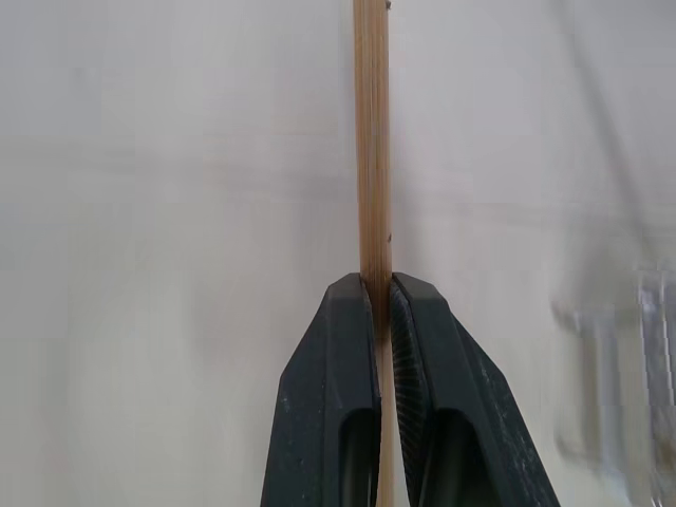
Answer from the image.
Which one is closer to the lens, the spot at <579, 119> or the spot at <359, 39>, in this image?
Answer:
the spot at <359, 39>
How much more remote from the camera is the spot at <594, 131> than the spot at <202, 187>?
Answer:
about 42mm
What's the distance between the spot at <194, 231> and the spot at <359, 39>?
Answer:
about 102mm
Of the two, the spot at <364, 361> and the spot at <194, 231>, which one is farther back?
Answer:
the spot at <194, 231>
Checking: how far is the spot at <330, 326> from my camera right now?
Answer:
about 72mm
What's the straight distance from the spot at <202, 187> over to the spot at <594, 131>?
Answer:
about 194mm
